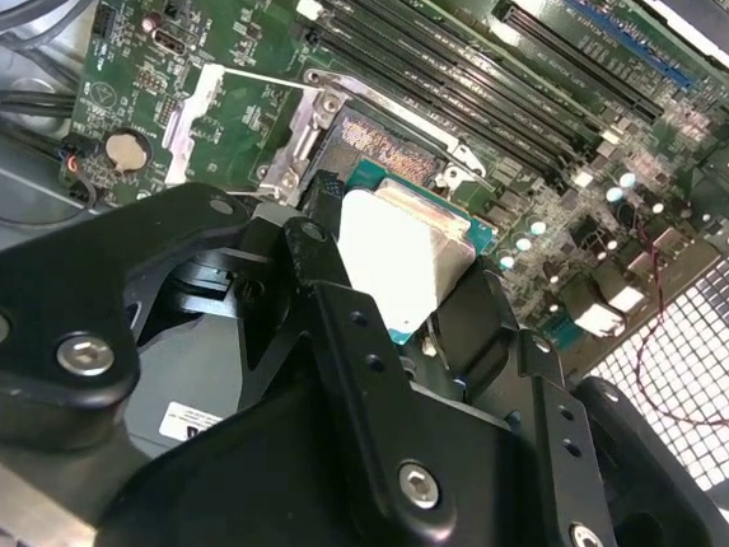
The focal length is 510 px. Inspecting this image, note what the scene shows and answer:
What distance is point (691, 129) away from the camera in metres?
0.242

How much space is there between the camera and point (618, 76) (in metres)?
0.228

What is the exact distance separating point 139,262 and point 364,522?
0.051 meters

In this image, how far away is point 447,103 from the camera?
237 millimetres

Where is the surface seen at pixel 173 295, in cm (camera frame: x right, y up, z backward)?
(-3.8, -0.4, -9.9)

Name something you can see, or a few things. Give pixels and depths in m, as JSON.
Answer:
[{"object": "socket", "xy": [388, 154], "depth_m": 0.252}, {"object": "cpu cover", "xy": [183, 131], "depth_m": 0.202}, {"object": "chip", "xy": [401, 249], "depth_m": 0.143}]

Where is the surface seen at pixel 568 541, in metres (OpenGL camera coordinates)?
(0.027, -0.035, -0.066)

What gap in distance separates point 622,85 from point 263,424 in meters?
0.230

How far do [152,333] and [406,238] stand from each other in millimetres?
72

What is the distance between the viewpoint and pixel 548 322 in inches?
12.47

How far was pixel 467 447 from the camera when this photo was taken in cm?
8.2

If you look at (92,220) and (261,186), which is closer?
(92,220)

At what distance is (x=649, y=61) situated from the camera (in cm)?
21.9

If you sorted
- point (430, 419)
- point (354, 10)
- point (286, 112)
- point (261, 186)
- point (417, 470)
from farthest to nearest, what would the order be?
point (261, 186) > point (286, 112) > point (354, 10) > point (430, 419) > point (417, 470)

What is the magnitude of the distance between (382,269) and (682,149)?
195 mm

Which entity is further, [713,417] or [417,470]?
[713,417]

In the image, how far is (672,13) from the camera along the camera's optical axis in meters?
0.152

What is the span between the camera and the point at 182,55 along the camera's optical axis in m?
0.229
